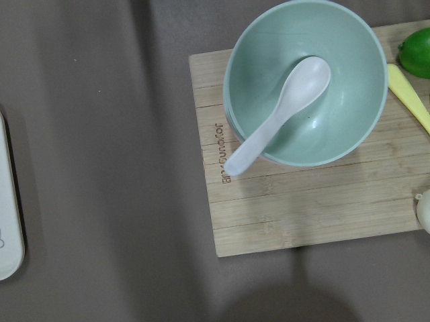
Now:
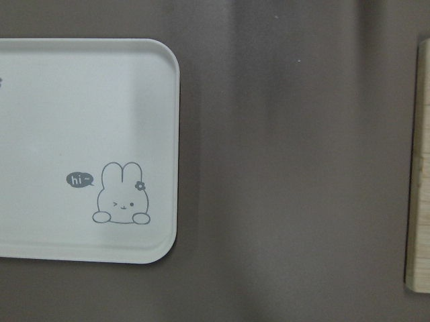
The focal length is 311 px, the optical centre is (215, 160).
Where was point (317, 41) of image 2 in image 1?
[111, 73]
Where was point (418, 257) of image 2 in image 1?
[217, 229]
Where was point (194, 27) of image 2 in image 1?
[13, 80]
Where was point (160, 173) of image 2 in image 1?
[6, 202]
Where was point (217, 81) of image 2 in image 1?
[38, 119]
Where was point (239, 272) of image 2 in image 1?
[83, 270]
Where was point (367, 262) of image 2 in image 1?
[182, 242]
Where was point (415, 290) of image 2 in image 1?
[220, 256]
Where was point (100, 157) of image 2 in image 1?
out of view
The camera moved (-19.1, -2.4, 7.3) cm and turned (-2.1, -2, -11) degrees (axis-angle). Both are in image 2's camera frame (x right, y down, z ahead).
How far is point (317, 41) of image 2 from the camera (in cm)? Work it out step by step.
Match in image 1: (111, 73)
Lens distortion: small
Without the rotation = (111, 73) rotated by (2.1, 2, 11) degrees = (141, 44)
Shift in x = 141 − 317 = -176 px
Pixels from centre = 141 − 215 = -74 px
Depth = (focal length × move right − pixels from centre × move ahead) ÷ shift = (311 × (-19.1) − (-74) × 7.3) ÷ (-176) = (-5940.1 − (-540.2)) ÷ (-176) = -5399.9 ÷ (-176) = 30.7 cm
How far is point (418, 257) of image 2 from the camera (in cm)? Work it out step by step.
Match in image 1: (217, 229)
Lens distortion: small
Without the rotation = (217, 229) rotated by (2.1, 2, 11) degrees = (216, 217)
Shift in x = 216 − 418 = -202 px
Pixels from centre = 216 − 215 = 1 px
Depth = (focal length × move right − pixels from centre × move ahead) ÷ shift = (311 × (-19.1) − 1 × 7.3) ÷ (-202) = (-5940.1 − 7.3) ÷ (-202) = -5947.4 ÷ (-202) = 29.4 cm
